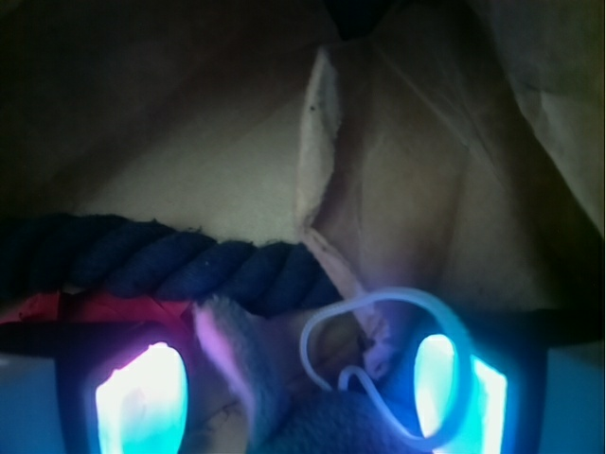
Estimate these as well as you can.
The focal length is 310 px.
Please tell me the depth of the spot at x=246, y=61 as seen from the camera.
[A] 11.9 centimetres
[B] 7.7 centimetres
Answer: B
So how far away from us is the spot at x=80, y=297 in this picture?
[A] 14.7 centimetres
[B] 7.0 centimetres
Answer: B
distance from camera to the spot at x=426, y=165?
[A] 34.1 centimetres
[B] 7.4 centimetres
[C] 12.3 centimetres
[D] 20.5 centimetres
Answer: B
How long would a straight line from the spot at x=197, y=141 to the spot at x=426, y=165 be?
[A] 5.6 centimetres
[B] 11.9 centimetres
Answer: A
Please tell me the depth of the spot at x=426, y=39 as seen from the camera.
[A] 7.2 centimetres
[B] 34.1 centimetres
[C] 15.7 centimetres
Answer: A
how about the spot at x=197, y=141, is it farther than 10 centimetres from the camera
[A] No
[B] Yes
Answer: A
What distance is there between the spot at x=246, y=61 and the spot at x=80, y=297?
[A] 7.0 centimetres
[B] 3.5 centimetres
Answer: A
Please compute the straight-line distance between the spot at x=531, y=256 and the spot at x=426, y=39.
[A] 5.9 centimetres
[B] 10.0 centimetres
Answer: A
